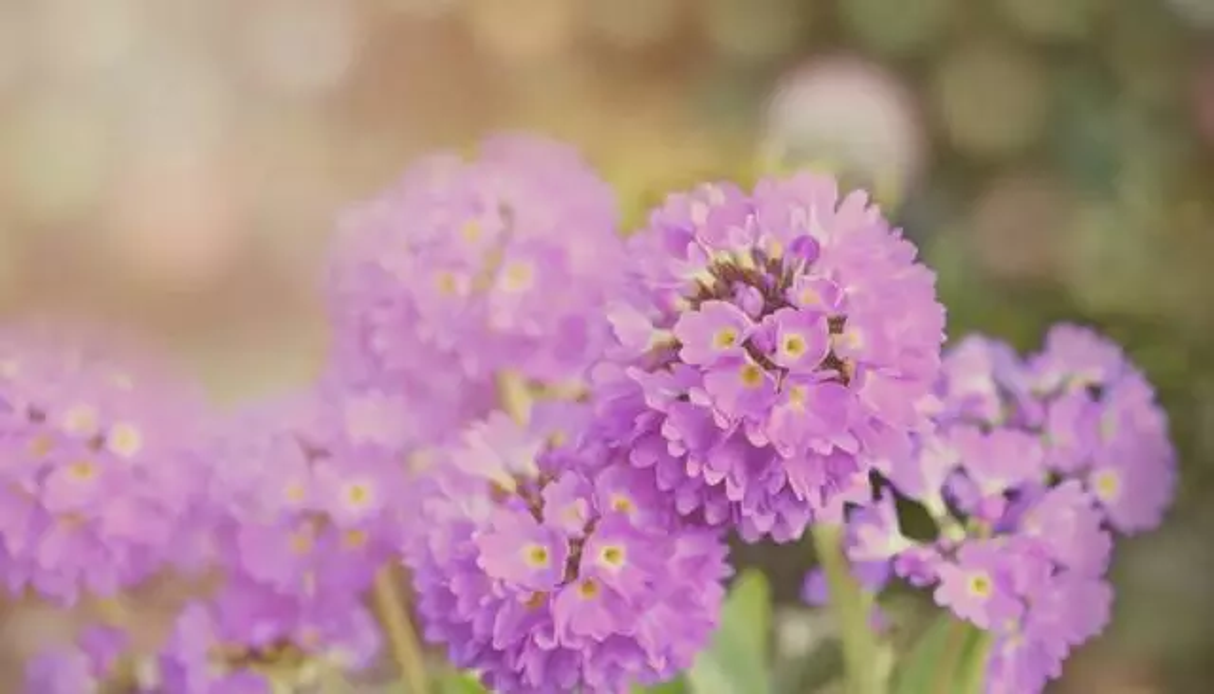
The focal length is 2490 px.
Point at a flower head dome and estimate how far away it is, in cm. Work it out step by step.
Location: (769, 349)
Opposite edges: (689, 512), (852, 194)
Size in pixels = sqrt((852 - 689)^2 + (512 - 194)^2) = 357 px
Actual size: about 6.5 cm
Depth = focal length * actual size / size in pixels = 2490 * 6.5 / 357 = 45.3 cm
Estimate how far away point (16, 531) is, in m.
0.506
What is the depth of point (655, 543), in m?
0.458
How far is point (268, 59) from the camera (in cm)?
60.0
